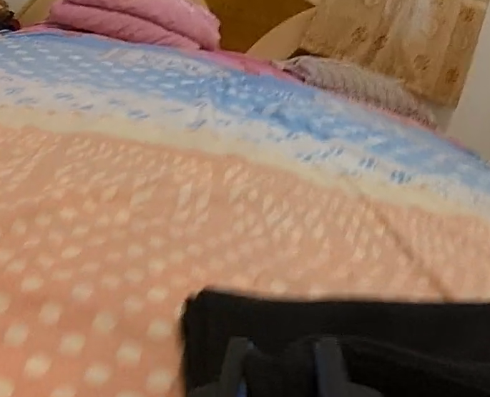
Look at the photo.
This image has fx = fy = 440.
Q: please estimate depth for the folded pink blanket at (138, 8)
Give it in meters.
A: 1.332 m.
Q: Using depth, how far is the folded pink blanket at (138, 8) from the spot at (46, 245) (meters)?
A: 1.316 m.
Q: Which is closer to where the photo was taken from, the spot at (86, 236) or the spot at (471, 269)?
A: The spot at (86, 236).
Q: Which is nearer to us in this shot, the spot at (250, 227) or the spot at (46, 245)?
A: The spot at (46, 245).
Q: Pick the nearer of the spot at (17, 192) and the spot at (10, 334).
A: The spot at (10, 334).
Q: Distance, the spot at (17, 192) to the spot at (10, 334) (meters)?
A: 0.135 m.
